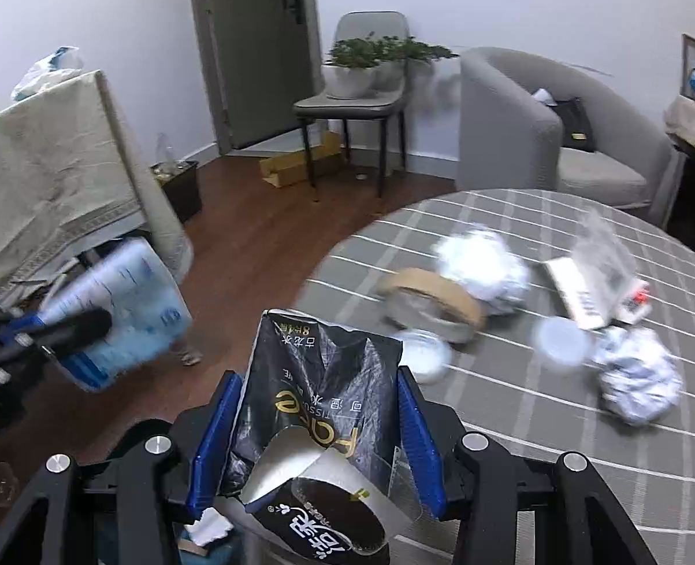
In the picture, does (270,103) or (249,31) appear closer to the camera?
(249,31)

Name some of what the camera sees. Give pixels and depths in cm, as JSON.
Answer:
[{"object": "black tissue packet", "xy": [317, 390], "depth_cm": 10.6}]

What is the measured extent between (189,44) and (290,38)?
2.726 feet

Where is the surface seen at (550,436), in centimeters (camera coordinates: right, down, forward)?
(10.6, 7.8, 14.8)

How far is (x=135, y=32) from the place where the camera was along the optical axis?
1318mm

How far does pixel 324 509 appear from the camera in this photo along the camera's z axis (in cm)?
7.8

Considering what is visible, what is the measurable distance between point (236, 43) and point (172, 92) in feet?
1.957

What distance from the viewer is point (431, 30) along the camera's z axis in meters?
1.257

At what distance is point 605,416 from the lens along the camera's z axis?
5.90 inches

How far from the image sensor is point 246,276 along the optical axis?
3.690 ft

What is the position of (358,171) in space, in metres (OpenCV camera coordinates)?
(0.063, -0.573, 1.777)

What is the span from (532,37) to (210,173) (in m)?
1.896

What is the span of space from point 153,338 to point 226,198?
63.29 inches

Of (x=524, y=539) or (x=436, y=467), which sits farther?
(x=524, y=539)

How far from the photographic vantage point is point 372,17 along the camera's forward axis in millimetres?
1280

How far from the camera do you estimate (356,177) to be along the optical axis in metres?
1.720

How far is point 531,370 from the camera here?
18.2cm

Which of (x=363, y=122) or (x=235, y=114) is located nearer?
(x=363, y=122)
